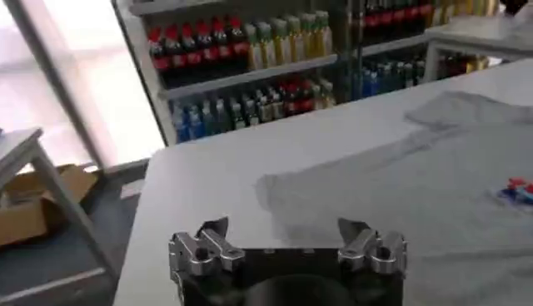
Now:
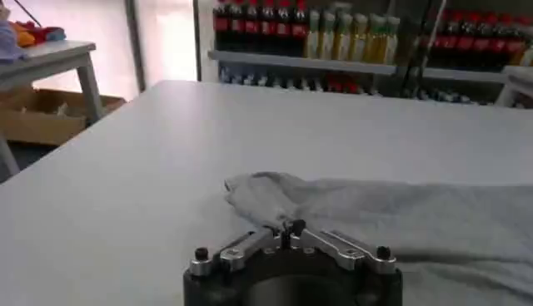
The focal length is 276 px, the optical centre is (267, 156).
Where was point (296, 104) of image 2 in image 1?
[296, 137]
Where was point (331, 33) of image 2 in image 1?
[270, 42]
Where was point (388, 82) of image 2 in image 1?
[333, 68]
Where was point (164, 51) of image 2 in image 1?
[101, 102]
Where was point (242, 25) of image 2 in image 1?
[184, 58]
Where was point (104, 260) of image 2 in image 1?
out of view
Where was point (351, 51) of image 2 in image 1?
[293, 52]
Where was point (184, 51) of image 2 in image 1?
[123, 96]
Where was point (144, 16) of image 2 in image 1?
[64, 69]
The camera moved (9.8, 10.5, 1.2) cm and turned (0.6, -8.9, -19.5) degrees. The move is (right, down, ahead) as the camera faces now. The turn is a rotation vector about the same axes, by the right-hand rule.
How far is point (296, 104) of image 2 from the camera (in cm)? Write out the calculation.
Match in image 1: (296, 137)
Lens distortion: small
Corrected for the turn = (296, 137) rotated by (-0.6, 8.9, 19.5) degrees = (344, 158)
Disparity in y = 158 - 104 = 54 px
Pixels from centre = 158 - 156 = 2 px
Depth = (focal length * move down - pixels from centre * move ahead) / disparity = (276 * 10.5 - 2 * 1.2) / 54 = (2898 - 2.4) / 54 = 2895.6 / 54 = 53.6 cm
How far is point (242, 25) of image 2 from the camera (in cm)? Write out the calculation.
Match in image 1: (184, 58)
Lens distortion: small
Corrected for the turn = (184, 58) rotated by (-0.6, 8.9, 19.5) degrees = (264, 49)
Disparity in y = 49 - 25 = 24 px
Pixels from centre = 49 - 156 = -107 px
Depth = (focal length * move down - pixels from centre * move ahead) / disparity = (276 * 10.5 - (-107) * 1.2) / 24 = (2898 - (-128.4)) / 24 = 3026.4 / 24 = 126.1 cm
